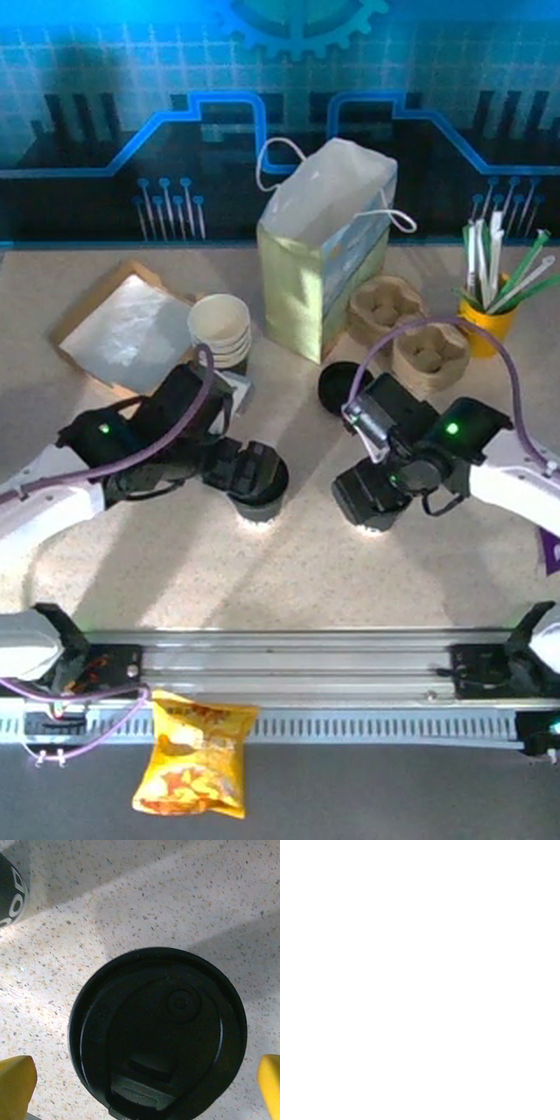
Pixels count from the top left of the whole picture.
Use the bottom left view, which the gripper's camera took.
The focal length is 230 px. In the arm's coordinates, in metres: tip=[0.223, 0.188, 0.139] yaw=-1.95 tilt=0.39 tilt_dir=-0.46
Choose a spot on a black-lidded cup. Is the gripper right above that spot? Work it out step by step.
Black-lidded cup: pixel (157, 1033)
Where the gripper would land: (144, 1047)
Gap right in the picture ≈ 0.007 m
Gap up in the picture ≈ 0.008 m
Picture right, in the arm's axes = (cos(yaw), sin(yaw)) = (cos(-1.95), sin(-1.95)) = (-0.370, -0.929)
Picture up, in the arm's axes = (-sin(yaw), cos(yaw)) = (0.929, -0.370)
Move = gap right × picture right + gap up × picture up = 0.007 × (-0.370, -0.929) + 0.008 × (0.929, -0.370) = (0.005, -0.009) m
Target = tip + move = (0.223, 0.188) + (0.005, -0.009) = (0.228, 0.179) m
Distance to move = √(0.005² + (-0.009)²) = 0.010 m
Lined up (within 0.02 m)? 0.010 < 0.02, so yes
